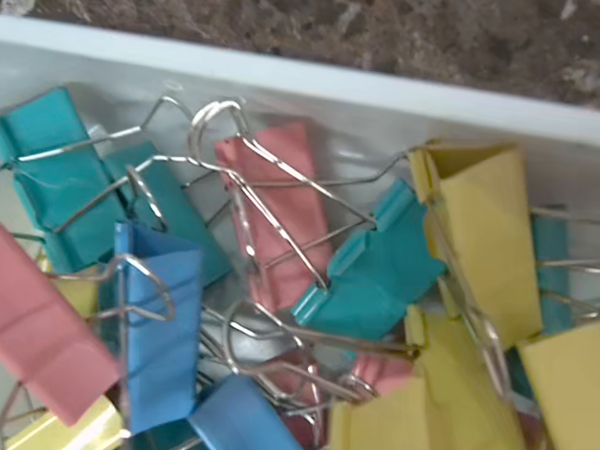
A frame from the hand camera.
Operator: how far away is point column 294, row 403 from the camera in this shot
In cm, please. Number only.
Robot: 16.2
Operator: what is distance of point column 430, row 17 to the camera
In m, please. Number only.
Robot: 0.161
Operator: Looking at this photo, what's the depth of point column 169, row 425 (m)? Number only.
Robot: 0.159
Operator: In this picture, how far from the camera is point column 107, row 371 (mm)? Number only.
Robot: 145
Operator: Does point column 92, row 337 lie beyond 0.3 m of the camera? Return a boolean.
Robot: false
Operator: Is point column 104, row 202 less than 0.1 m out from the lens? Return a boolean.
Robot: false
